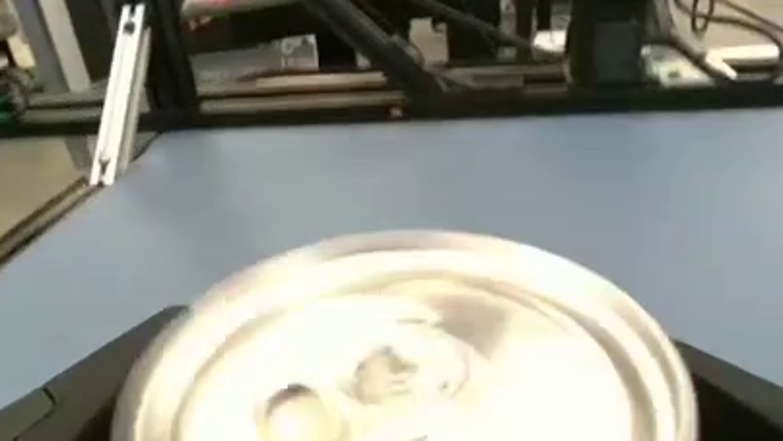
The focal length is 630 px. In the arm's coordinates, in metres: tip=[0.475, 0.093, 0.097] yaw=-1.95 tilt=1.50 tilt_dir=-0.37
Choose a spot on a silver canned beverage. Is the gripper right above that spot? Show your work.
Silver canned beverage: pixel (403, 426)
Spot straight below the gripper: below the picture
Error right in the picture ~ -0.003 m
Error up in the picture ~ -0.036 m (measured in the arm's xy plane; from this camera angle, the point appears above the landing spot)
Picture right, in the arm's axes = (cos(yaw), sin(yaw)) = (cos(-1.95), sin(-1.95)) = (-0.370, -0.929)
Picture up, in the arm's axes = (-sin(yaw), cos(yaw)) = (0.929, -0.370)
Move = error right * picture right + error up * picture up = -0.003 * (-0.370, -0.929) + (-0.036) * (0.929, -0.370) = (-0.032, 0.016) m
Target = tip + move = (0.475, 0.093) + (-0.032, 0.016) = (0.443, 0.109) m
Length of the move = sqrt((-0.032)**2 + 0.016**2) = 0.036 m
Lined up (within 0.02 m)? 0.036 >= 0.02, so no
